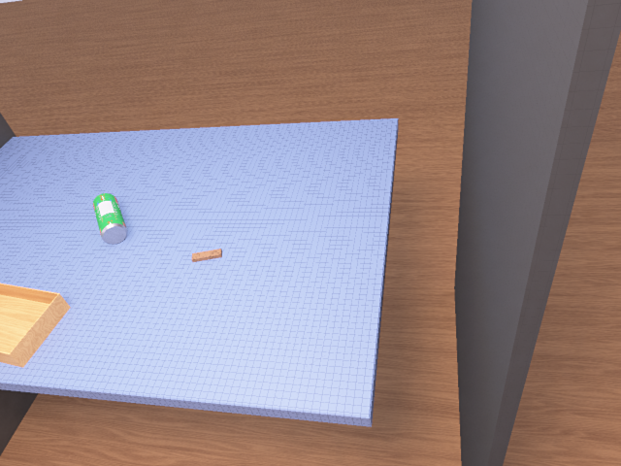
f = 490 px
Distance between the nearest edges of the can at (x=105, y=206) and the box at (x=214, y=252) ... 17.2 cm
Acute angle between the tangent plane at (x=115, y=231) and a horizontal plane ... 89 degrees
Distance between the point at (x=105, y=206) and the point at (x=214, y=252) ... 29.3 cm
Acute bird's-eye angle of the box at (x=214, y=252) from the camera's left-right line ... 5 degrees
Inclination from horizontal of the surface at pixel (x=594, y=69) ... 90 degrees
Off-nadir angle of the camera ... 47 degrees
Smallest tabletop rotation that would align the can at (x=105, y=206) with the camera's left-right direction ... 63 degrees
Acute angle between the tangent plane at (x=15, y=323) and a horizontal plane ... 0 degrees
